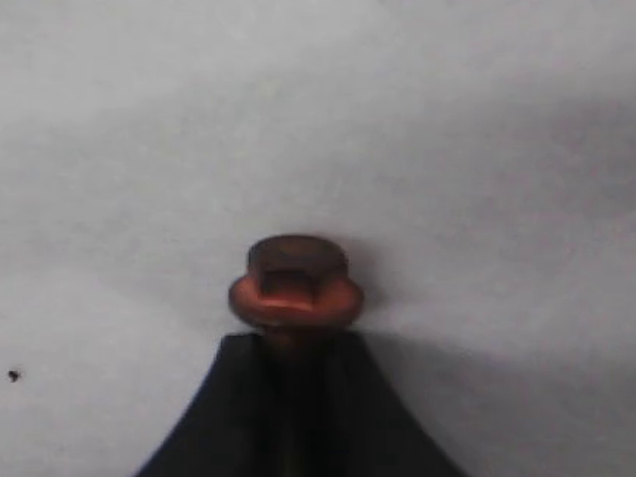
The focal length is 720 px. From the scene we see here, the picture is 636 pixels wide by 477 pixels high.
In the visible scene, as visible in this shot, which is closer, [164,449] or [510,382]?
[164,449]

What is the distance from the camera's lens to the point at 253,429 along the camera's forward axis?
88 millimetres

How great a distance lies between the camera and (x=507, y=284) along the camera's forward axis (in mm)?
114

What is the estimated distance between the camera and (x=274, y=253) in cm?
10.5

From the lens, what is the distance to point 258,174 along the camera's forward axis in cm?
11.2

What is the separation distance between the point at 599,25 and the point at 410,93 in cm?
2.8

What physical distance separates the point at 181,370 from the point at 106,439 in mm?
19

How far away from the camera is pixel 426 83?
10.7cm

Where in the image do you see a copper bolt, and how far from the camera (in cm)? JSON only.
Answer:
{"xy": [295, 284], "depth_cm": 10.1}

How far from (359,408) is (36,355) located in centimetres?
6.1

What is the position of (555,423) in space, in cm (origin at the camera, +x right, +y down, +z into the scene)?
(3.7, 2.9, 11.9)

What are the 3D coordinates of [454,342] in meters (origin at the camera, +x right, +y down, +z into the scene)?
(0.021, 0.016, 0.117)

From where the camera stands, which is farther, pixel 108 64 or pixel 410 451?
pixel 108 64

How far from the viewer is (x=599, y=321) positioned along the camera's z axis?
11.4 centimetres

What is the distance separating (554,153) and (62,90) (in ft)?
0.249

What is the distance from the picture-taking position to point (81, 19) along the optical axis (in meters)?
0.108

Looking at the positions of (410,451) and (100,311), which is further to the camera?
(100,311)

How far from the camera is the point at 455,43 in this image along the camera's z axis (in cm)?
10.5
